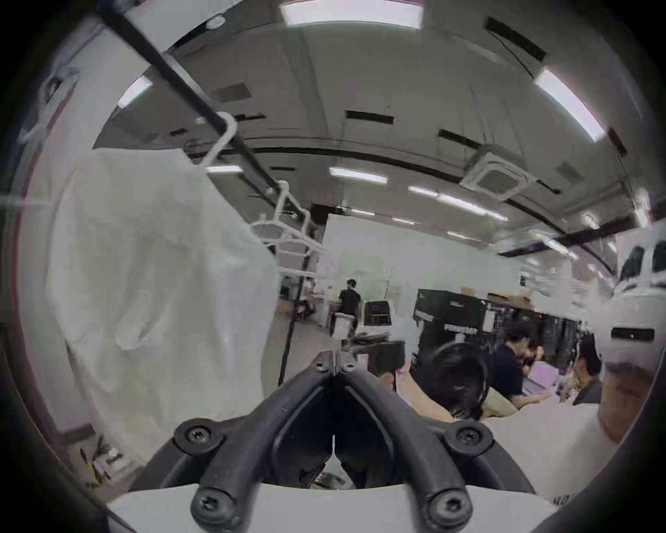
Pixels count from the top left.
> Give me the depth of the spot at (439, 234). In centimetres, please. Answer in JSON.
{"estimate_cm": 510.3}
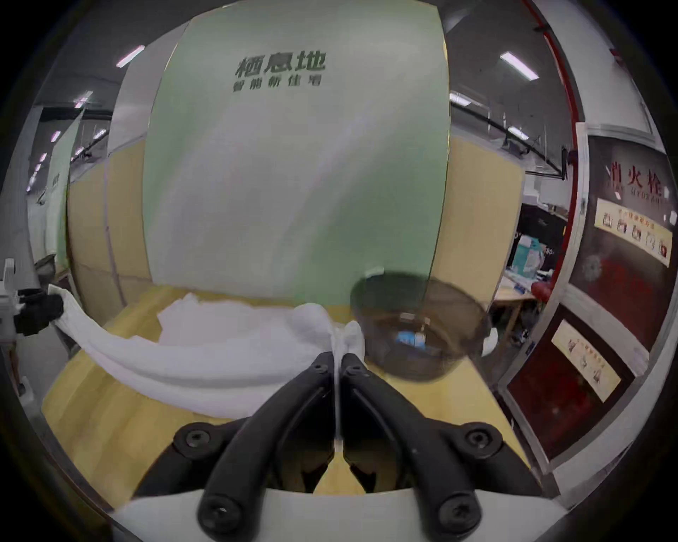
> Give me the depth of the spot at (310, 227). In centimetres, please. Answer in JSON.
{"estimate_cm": 58.9}
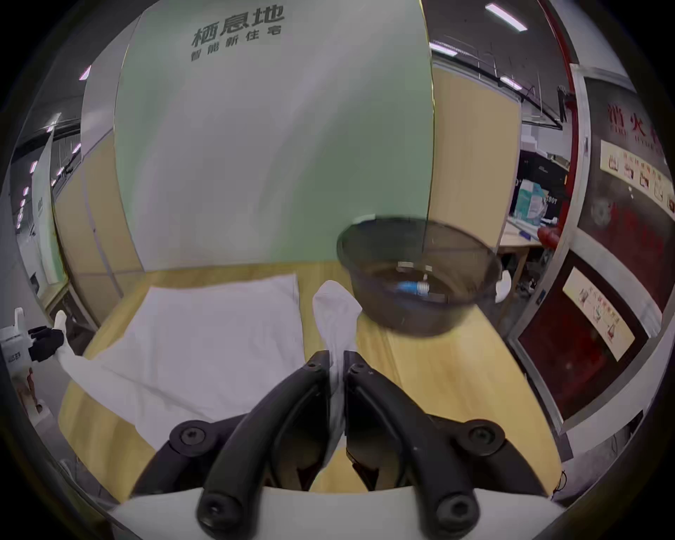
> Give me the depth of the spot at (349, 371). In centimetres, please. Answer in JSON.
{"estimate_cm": 8.5}
